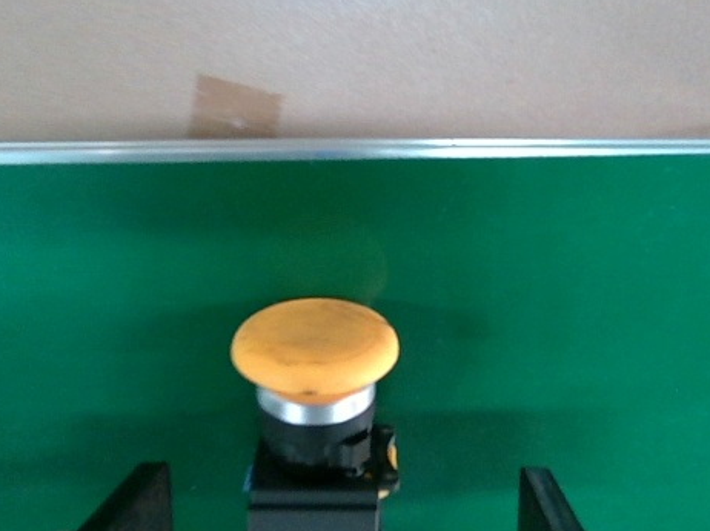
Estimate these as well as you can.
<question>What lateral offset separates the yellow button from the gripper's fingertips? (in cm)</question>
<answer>0.6 cm to the left</answer>
